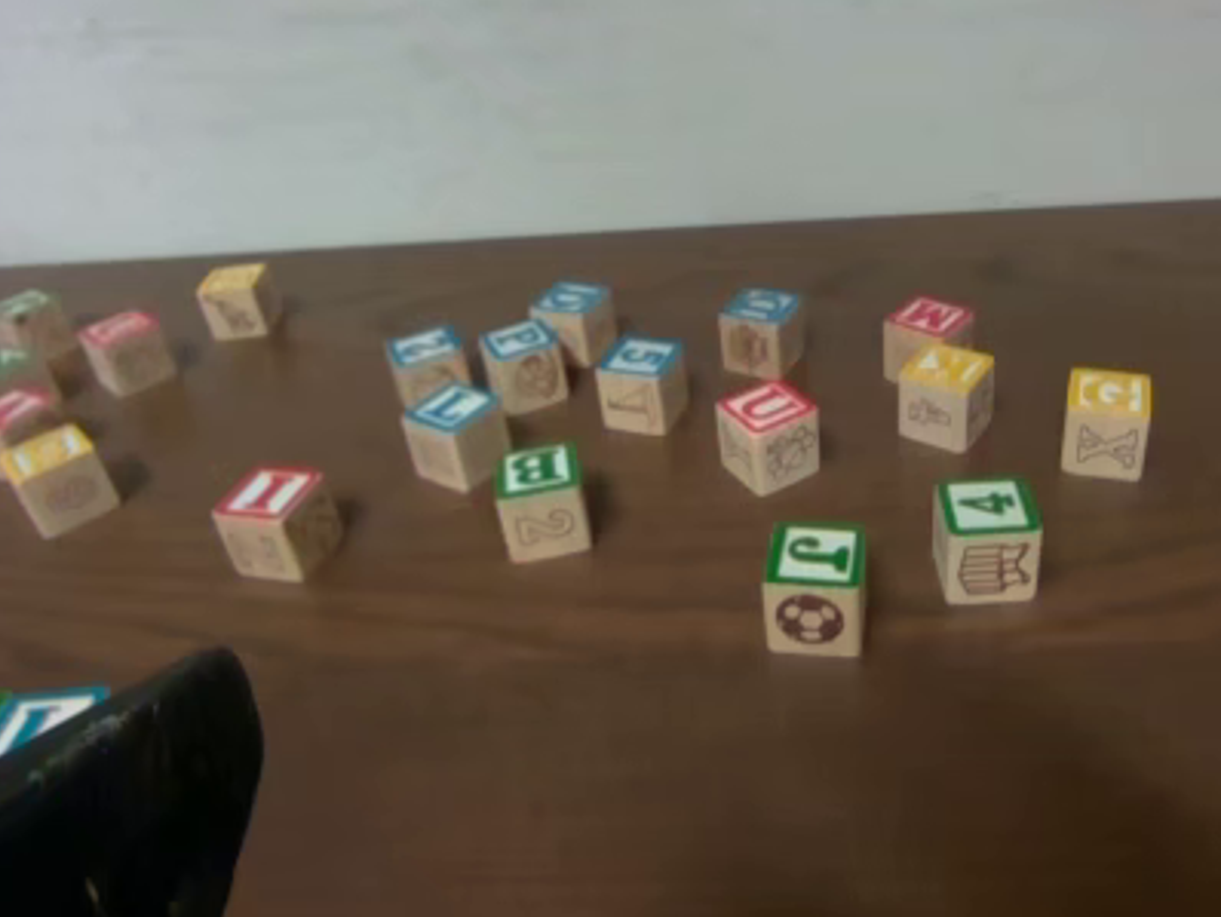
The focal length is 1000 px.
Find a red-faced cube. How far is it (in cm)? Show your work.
Location: (280, 532)
Opposite edges: (253, 472), (306, 579)
Apparent size = sqrt((306 - 253)^2 + (579 - 472)^2) = 119 px
Physical size: about 4.6 cm
Distance from the camera = focal length * physical size / apparent size = 1000 * 4.6 / 119 = 38.7 cm
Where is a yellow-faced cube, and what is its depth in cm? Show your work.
Location: (1105, 430)
Opposite edges: (1103, 475), (1113, 371)
Apparent size = sqrt((1113 - 1103)^2 + (475 - 371)^2) = 104 px
Physical size: about 4.0 cm
Distance from the camera = focal length * physical size / apparent size = 1000 * 4.0 / 104 = 38.5 cm
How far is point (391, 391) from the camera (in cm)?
48.5
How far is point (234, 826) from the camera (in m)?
0.087
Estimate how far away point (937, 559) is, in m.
0.346
